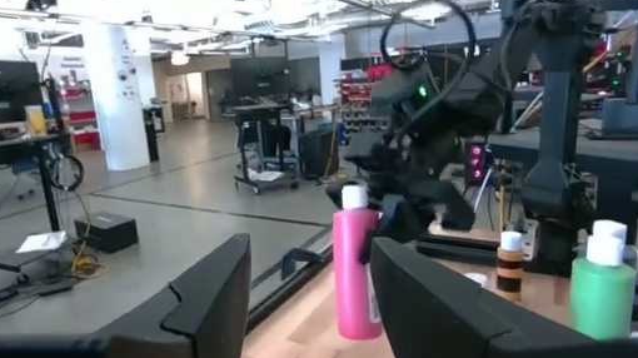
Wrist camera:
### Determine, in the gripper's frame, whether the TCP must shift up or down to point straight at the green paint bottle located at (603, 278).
down

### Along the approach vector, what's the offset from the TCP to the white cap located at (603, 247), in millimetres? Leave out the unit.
255

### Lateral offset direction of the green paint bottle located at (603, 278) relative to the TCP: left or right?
right

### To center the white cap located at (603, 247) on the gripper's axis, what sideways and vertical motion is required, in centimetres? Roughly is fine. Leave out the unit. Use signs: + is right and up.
31, -14

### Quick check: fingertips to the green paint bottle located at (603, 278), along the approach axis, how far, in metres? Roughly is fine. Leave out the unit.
0.23

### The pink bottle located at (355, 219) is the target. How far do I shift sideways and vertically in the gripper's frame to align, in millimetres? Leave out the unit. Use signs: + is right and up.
70, -120

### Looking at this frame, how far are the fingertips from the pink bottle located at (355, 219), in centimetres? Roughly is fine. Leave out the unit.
31

